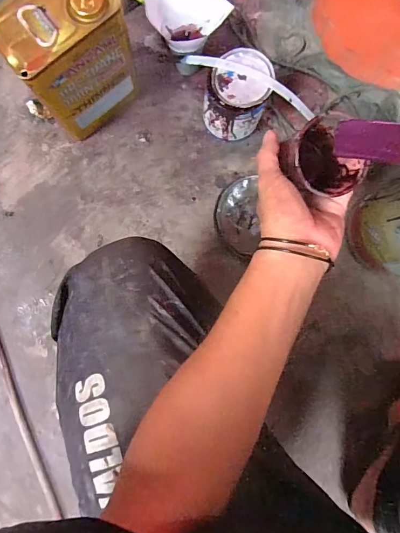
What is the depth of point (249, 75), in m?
0.594
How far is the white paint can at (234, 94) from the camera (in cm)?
64.0
